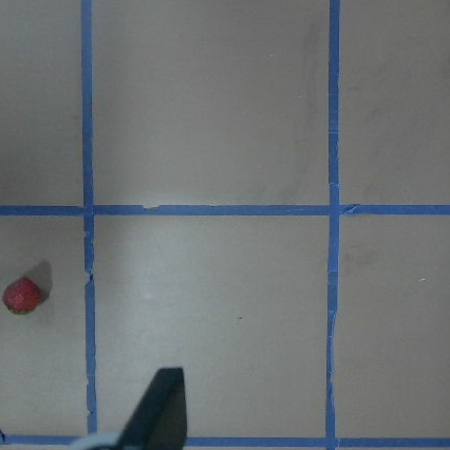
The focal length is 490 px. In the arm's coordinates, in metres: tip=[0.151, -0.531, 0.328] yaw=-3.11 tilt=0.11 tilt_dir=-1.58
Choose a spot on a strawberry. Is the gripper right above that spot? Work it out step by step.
Strawberry: at (21, 298)
Going straight down, the gripper lands at: (309, 260)
Gap right in the image: about -0.274 m
Gap up in the image: about -0.026 m
Image right, in the arm's axes = (cos(yaw), sin(yaw)) = (cos(-3.11), sin(-3.11)) = (-1.000, -0.032)
Image up, in the arm's axes = (-sin(yaw), cos(yaw)) = (0.032, -1.000)
Move = gap right * image right + gap up * image up = -0.274 * (-1.000, -0.032) + (-0.026) * (0.032, -1.000) = (0.273, 0.035) m
Target = tip + move = (0.151, -0.531) + (0.273, 0.035) = (0.424, -0.496) m
Length of the move = sqrt(0.273^2 + 0.035^2) = 0.275 m
Lined up (within 0.02 m)? 0.275 >= 0.02, so no
